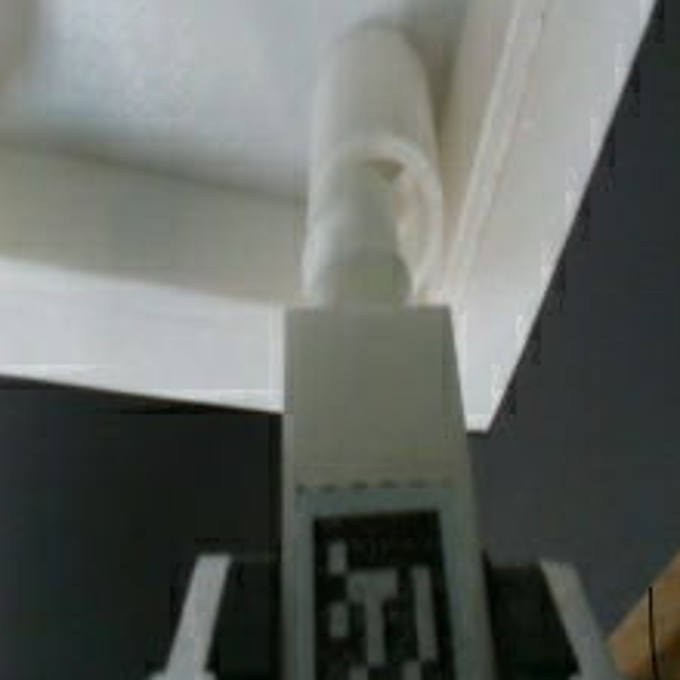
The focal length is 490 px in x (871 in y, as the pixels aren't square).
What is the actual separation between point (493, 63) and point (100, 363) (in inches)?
4.35

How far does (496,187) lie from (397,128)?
0.024 m

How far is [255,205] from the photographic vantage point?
0.141 m

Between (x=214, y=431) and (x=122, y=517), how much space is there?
0.061 metres

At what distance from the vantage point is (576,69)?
0.098 meters

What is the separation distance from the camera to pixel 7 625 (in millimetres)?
273

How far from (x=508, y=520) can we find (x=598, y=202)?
0.358 feet

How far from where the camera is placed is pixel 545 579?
0.076 meters

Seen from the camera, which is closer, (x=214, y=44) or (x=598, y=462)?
(x=214, y=44)

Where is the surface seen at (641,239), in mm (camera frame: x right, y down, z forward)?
(98, -18, 158)

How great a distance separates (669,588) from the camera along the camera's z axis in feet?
5.385

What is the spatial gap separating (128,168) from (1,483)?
130 mm

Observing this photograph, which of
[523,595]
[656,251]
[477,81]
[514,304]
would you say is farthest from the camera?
[656,251]

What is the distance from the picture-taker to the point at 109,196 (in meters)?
0.133

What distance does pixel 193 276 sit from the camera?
128mm

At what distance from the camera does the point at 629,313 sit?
0.173 m

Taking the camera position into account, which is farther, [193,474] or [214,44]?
[193,474]

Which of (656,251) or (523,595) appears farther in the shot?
(656,251)

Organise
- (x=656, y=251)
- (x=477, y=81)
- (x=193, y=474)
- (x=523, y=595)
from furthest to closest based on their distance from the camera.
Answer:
(x=193, y=474)
(x=656, y=251)
(x=477, y=81)
(x=523, y=595)

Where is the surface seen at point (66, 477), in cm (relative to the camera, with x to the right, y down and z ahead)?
(-11.6, 3.3, 21.1)

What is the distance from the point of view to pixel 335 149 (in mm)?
107

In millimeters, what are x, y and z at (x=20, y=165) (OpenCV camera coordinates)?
(-85, -26, 132)

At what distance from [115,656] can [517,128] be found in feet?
0.942
